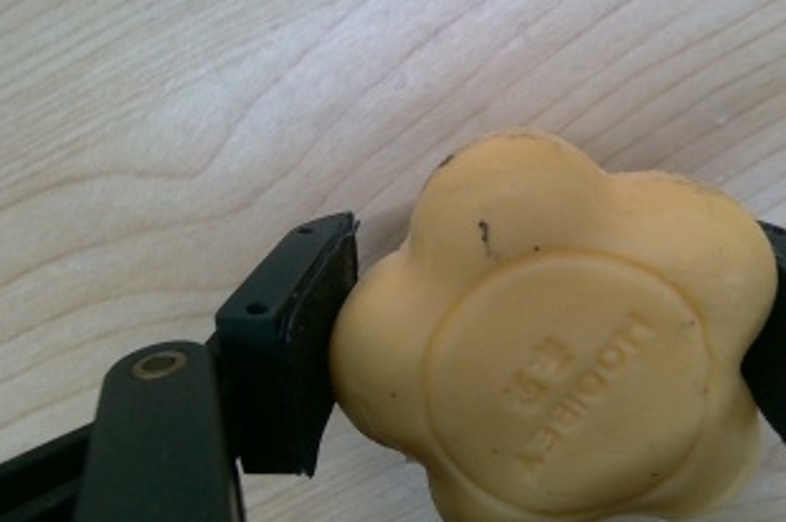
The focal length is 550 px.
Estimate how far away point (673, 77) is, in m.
0.108
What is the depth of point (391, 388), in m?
0.064
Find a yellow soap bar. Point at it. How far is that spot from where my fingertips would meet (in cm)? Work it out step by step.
Where the fingertips would meet: pixel (526, 253), depth ≈ 11.2 cm
Yellow soap bar: pixel (546, 333), depth ≈ 6.0 cm
Forward = object depth − fingertip depth = 6.0 − 11.2 = -5.2 cm
Right of the fingertips ≈ -0.2 cm
Down from the fingertips ≈ 0.8 cm
Straight-line distance = √(forward² + right² + down²) = √((-5.2)² + (-0.2)² + 0.8²) = 5.3 cm
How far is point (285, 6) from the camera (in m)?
0.106
